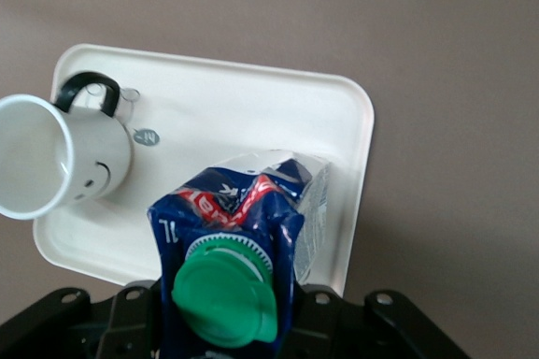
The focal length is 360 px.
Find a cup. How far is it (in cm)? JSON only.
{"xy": [42, 155], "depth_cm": 33.2}
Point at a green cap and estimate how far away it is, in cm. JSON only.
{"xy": [222, 294], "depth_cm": 11.5}
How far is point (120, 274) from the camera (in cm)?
34.9
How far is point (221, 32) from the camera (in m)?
0.331
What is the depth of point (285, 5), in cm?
31.8
